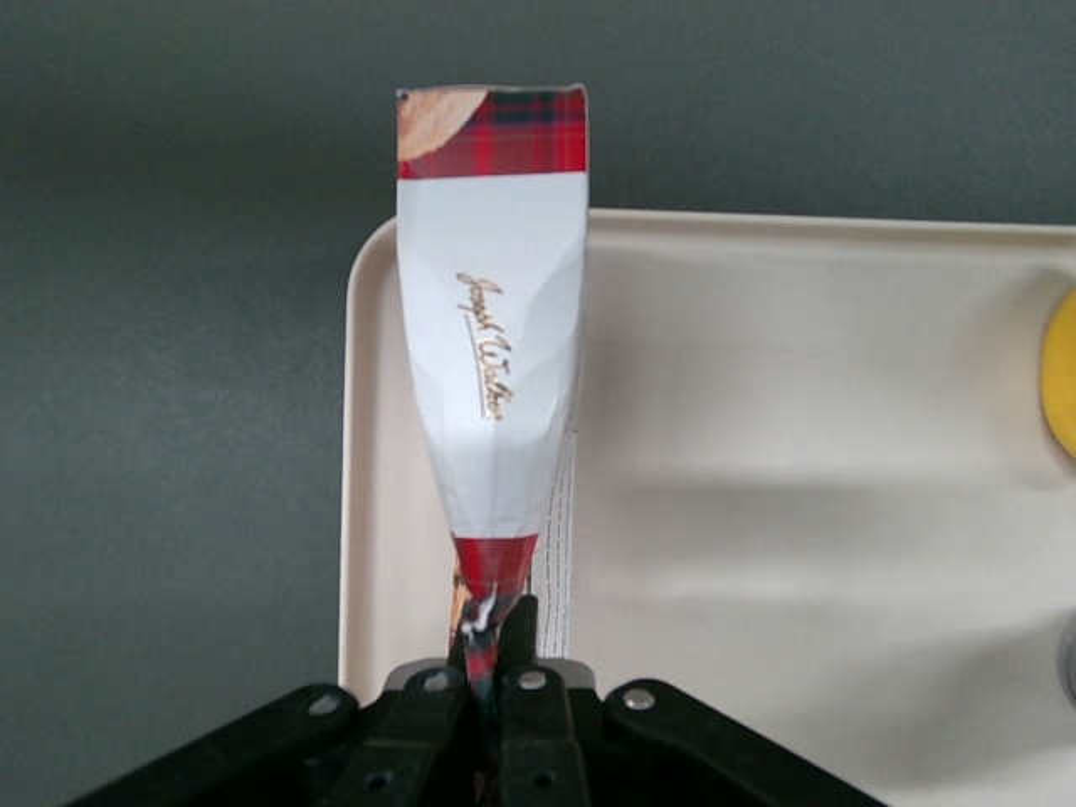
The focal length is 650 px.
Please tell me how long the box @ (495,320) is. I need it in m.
0.109

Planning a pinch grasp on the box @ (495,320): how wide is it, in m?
0.030

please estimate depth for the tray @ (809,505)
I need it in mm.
251

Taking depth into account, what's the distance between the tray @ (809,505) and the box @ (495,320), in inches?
7.1

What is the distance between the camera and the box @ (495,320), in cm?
11.9

